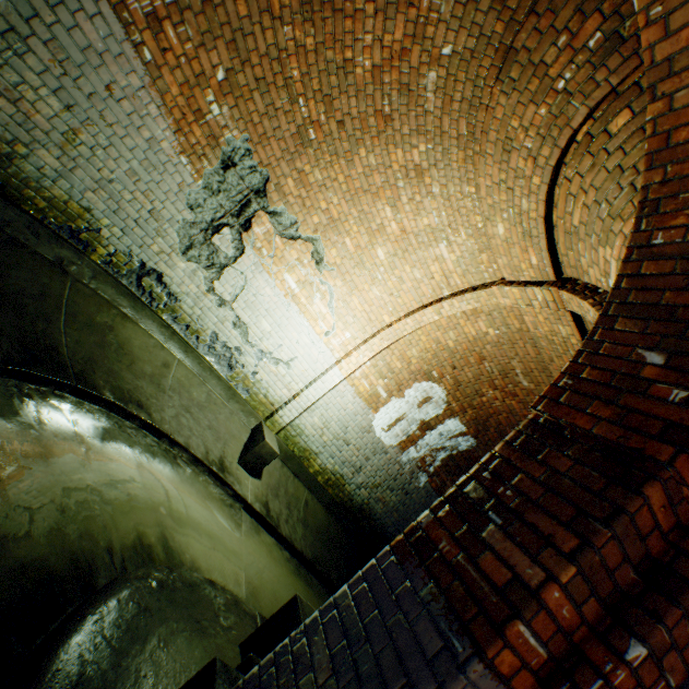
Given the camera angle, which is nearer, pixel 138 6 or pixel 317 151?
pixel 138 6

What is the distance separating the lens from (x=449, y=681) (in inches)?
48.7

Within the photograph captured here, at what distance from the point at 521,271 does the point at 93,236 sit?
5089 mm

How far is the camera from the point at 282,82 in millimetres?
3722

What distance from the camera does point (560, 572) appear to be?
4.27 ft

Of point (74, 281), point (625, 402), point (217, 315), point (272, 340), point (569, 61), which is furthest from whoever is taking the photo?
point (272, 340)

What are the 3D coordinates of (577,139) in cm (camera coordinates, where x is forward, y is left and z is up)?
(300, -199, 176)

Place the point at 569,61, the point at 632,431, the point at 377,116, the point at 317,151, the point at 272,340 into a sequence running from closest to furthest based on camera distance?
the point at 632,431 < the point at 569,61 < the point at 377,116 < the point at 317,151 < the point at 272,340

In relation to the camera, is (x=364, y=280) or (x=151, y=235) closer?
(x=151, y=235)

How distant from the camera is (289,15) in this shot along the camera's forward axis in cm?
316

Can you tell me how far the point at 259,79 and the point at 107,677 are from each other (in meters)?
4.80

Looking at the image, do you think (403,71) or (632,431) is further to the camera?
(403,71)

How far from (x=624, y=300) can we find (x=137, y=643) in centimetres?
331

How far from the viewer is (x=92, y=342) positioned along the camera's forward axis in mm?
3814

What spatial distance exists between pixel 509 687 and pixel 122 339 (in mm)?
4679

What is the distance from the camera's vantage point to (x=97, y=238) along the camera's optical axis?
12.8ft

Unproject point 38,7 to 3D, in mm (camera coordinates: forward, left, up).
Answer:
(2283, 2005, 2213)

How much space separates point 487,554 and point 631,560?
1.76ft

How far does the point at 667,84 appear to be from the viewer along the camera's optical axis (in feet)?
5.76

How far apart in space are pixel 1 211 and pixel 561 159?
5033 millimetres

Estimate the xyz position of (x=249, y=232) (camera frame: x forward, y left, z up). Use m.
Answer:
(4.90, 1.34, 1.58)

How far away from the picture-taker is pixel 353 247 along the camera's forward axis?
18.2 ft

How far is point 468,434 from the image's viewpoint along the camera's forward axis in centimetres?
720
